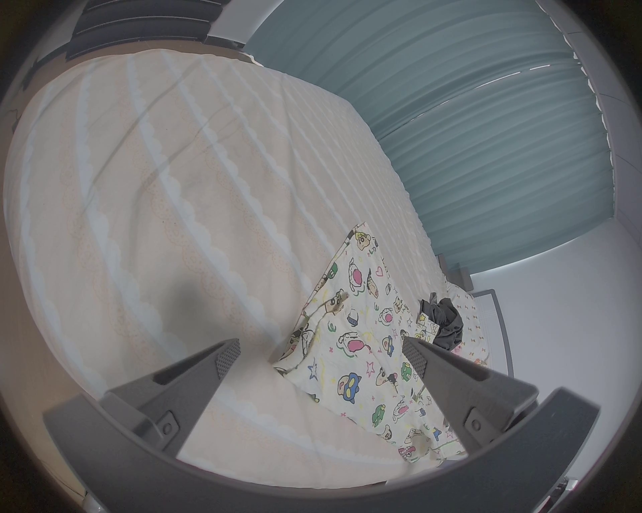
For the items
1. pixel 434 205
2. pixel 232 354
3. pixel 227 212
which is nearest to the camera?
pixel 232 354

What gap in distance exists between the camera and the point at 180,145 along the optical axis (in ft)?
0.457

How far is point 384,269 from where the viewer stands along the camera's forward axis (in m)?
0.389

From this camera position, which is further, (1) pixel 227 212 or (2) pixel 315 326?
(2) pixel 315 326

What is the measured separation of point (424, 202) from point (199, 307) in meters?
1.672

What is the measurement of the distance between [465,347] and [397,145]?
1.581 meters

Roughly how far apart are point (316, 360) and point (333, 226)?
0.215 meters

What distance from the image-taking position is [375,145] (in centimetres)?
90.2

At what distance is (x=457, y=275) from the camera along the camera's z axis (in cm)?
152.6

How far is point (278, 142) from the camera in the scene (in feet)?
0.862

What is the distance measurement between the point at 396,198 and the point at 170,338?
2.970 ft

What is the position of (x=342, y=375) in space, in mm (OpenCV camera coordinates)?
(29, 152, 193)

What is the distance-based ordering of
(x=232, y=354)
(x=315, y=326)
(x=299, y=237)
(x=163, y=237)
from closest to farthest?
(x=232, y=354) < (x=163, y=237) < (x=315, y=326) < (x=299, y=237)

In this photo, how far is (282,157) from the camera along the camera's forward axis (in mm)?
258

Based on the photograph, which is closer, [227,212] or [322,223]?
[227,212]

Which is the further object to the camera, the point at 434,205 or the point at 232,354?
the point at 434,205

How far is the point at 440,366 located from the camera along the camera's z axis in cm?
5.6

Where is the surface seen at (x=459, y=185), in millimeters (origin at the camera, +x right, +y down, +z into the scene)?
(1156, -584, 1128)

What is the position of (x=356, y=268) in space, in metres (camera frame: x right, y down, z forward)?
(0.067, 0.021, 0.313)

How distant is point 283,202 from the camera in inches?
9.05

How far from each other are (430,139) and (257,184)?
1.474 m

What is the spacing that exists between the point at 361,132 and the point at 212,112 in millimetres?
812

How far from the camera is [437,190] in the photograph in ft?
4.055
